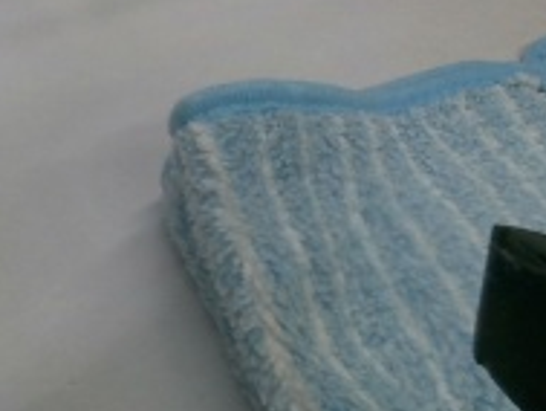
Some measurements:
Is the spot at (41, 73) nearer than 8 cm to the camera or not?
no
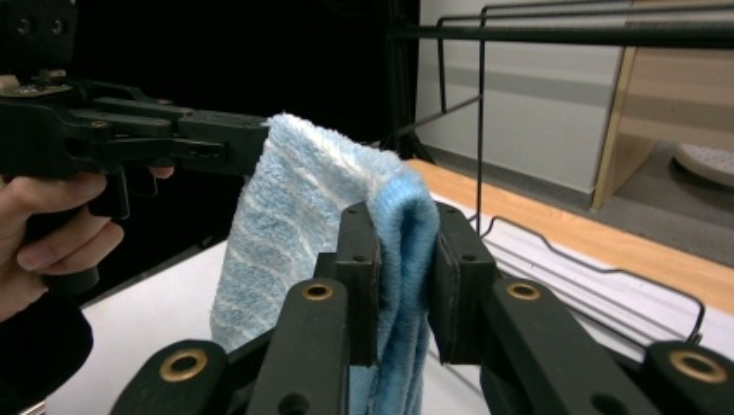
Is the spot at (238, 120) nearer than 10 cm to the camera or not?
no
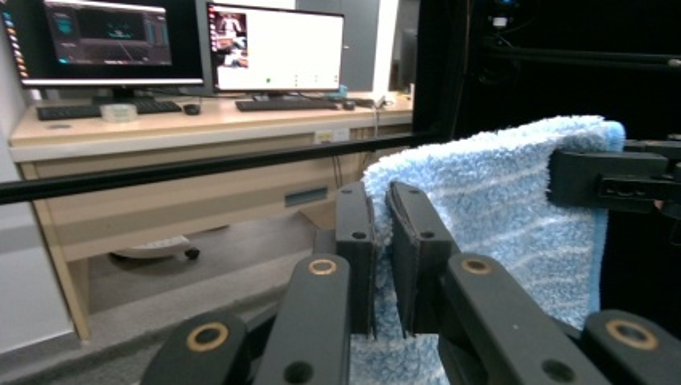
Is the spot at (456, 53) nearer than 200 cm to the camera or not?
yes
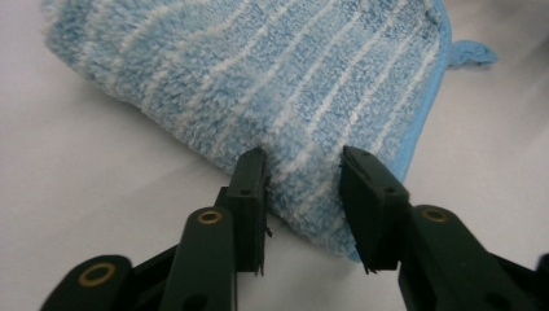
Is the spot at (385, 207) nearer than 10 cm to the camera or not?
yes
